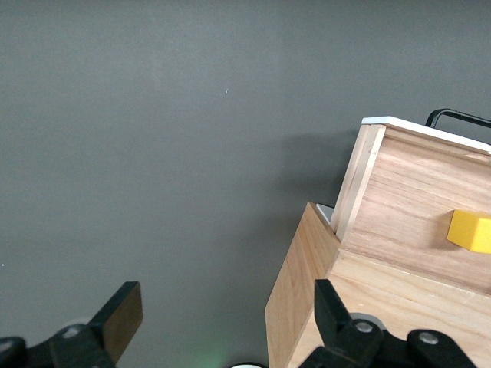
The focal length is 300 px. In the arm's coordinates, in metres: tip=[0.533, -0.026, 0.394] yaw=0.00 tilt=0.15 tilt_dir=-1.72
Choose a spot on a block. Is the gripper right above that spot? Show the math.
Block: at (469, 231)
Where the gripper would land: (246, 170)
Gap right in the image ≈ 0.322 m
Gap up in the image ≈ -0.069 m
Image right, in the arm's axes = (cos(yaw), sin(yaw)) = (cos(0.00), sin(0.00)) = (1.000, 0.000)
Image up, in the arm's axes = (-sin(yaw), cos(yaw)) = (0.000, 1.000)
Move = gap right · image right + gap up · image up = 0.322 · (1.000, 0.000) + (-0.069) · (0.000, 1.000) = (0.322, -0.069) m
New position = tip + move = (0.533, -0.026) + (0.322, -0.069) = (0.855, -0.095) m
Length of the move = √(0.322² + (-0.069)²) = 0.329 m
Lined up (within 0.02 m)? 0.329 ≥ 0.02, so no
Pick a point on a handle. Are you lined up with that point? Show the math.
Handle: at (450, 113)
Where the gripper would land: (246, 170)
Gap right in the image ≈ 0.279 m
Gap up in the image ≈ 0.098 m
Image right, in the arm's axes = (cos(yaw), sin(yaw)) = (cos(0.00), sin(0.00)) = (1.000, 0.000)
Image up, in the arm's axes = (-sin(yaw), cos(yaw)) = (0.000, 1.000)
Move = gap right · image right + gap up · image up = 0.279 · (1.000, 0.000) + 0.098 · (0.000, 1.000) = (0.279, 0.098) m
New position = tip + move = (0.533, -0.026) + (0.279, 0.098) = (0.812, 0.072) m
Length of the move = √(0.279² + 0.098²) = 0.296 m
Lined up (within 0.02 m)? 0.296 ≥ 0.02, so no
